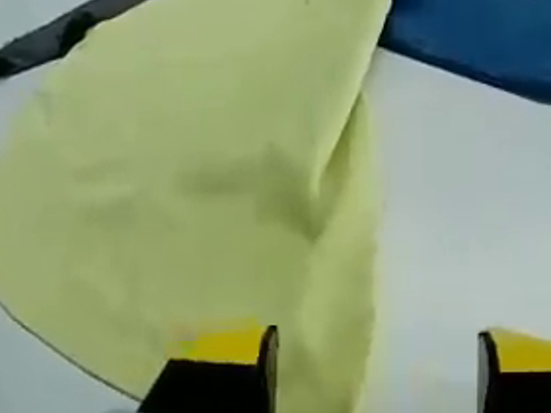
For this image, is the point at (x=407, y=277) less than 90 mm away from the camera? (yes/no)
no
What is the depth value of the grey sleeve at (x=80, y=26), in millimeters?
The camera is 384 mm from the grey sleeve at (x=80, y=26).
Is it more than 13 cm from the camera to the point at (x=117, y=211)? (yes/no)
yes
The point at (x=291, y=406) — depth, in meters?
The point at (x=291, y=406) sits about 0.142 m away.
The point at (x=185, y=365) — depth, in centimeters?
Estimated at 9.1 cm.
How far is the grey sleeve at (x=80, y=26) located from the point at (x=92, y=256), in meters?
Roughly 0.298 m.
